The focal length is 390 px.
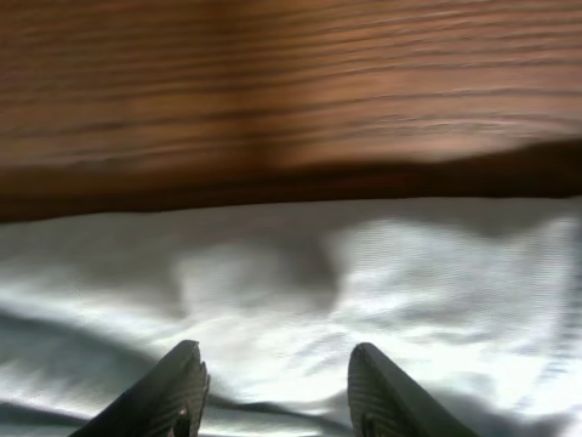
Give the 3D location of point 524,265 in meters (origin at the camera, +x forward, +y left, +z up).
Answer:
(0.098, -0.057, -0.011)

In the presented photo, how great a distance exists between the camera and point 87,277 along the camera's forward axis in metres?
0.106

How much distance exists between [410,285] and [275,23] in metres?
0.071

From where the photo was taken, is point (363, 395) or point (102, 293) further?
point (102, 293)

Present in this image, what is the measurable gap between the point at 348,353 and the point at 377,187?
0.049 metres

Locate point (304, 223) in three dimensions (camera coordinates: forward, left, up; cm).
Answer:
(10.1, -0.3, -0.1)

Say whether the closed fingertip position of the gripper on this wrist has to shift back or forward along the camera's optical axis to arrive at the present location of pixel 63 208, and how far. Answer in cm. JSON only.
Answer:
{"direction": "forward", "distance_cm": 1.9}

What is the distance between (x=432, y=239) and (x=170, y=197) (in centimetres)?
7.1

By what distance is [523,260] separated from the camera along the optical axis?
97mm

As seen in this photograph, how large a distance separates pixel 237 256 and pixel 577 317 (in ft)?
0.287

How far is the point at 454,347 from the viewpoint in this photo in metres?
0.109

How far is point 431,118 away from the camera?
9.7 cm

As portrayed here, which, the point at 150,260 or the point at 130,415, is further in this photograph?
the point at 150,260

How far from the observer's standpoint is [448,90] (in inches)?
3.69

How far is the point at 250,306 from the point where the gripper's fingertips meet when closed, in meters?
0.016

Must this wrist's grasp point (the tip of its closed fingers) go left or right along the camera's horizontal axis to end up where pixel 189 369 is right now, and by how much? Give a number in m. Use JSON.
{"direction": "left", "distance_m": 0.018}

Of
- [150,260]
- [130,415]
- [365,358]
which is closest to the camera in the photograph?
[130,415]

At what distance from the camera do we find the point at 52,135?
0.103 m

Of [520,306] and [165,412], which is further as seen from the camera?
[520,306]

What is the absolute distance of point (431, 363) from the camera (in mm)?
115

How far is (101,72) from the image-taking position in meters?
0.095

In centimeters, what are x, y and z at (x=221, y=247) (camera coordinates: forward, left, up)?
(10.2, 1.8, -0.7)

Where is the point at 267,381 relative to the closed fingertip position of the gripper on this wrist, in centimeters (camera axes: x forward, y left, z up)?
(2.5, 0.3, -1.5)

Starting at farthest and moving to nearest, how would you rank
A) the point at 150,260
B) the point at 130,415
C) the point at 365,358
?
1. the point at 150,260
2. the point at 365,358
3. the point at 130,415

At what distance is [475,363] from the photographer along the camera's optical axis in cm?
11.2

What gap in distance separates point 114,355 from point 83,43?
8.9cm

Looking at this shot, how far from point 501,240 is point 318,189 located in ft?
0.152
